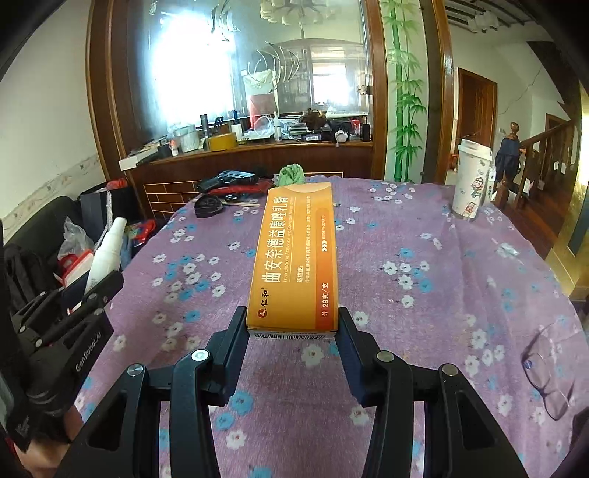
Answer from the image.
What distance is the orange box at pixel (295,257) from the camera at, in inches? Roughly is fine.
5 inches

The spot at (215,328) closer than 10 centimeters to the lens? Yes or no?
no

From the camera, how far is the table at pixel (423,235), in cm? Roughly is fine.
37 centimeters

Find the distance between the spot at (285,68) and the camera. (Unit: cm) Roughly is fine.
66 centimeters

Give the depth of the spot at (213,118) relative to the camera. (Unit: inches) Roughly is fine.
33 inches

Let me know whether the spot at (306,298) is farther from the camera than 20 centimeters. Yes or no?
no

